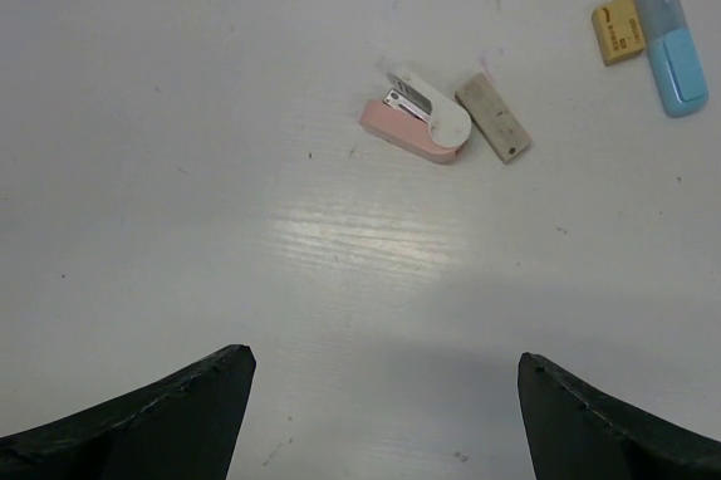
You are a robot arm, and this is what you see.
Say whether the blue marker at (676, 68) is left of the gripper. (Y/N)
N
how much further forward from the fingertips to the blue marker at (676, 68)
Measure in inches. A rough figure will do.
8 in
